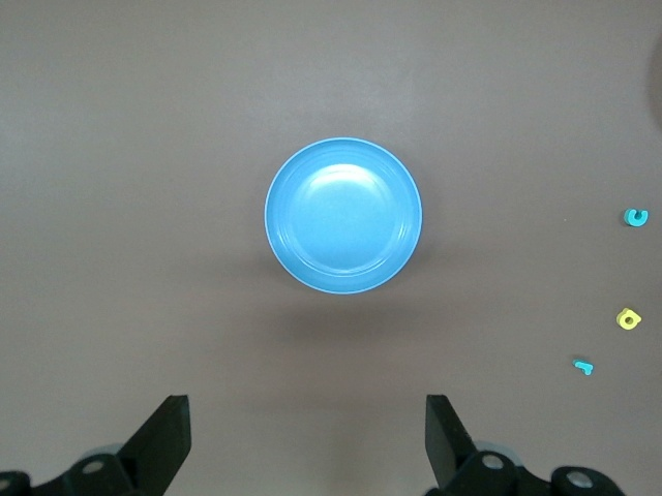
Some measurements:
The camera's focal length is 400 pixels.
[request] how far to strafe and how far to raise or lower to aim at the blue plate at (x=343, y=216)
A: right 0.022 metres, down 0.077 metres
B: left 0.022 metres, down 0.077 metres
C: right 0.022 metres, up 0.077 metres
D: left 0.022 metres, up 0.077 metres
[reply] C: right 0.022 metres, up 0.077 metres
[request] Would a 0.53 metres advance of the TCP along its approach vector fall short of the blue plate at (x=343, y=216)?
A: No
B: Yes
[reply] A: No
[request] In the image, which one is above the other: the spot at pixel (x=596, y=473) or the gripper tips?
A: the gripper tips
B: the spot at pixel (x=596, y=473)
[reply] A: the gripper tips
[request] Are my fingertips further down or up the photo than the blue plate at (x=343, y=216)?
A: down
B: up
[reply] A: down
